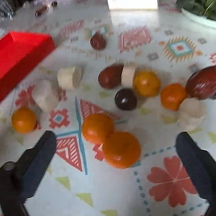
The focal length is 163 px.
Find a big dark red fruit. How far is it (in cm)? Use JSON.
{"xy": [205, 82], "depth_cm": 14.9}
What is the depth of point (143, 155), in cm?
15.6
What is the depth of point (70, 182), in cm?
14.6
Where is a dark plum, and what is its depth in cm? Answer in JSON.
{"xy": [125, 99], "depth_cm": 18.4}
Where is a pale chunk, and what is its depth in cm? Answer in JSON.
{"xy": [44, 95], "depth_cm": 19.8}
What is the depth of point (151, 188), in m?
0.13
